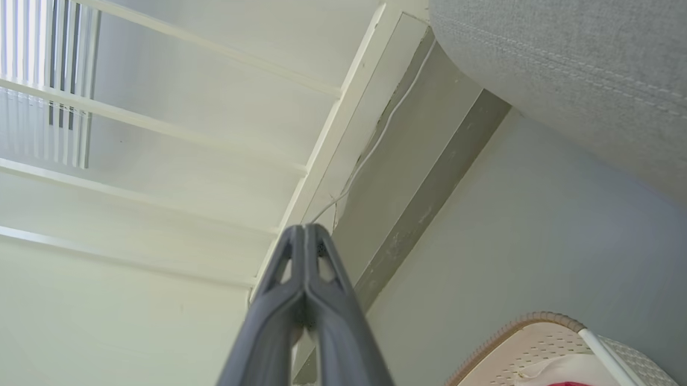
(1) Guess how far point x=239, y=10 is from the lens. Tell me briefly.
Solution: About 81.7 cm.
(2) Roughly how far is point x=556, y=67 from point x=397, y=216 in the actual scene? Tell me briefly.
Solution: It comes to 56.6 cm.
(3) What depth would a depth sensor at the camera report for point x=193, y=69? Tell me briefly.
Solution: Maybe 84.9 cm.
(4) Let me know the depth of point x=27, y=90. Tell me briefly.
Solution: It's about 61.2 cm away.
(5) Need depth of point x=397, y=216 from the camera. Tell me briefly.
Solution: It's roughly 77.9 cm from the lens.
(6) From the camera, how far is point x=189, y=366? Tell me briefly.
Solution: Close to 90.4 cm.
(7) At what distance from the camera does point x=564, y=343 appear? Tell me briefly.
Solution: I'd say 40.6 cm.
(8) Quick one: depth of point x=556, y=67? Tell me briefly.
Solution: Its depth is about 22.7 cm.
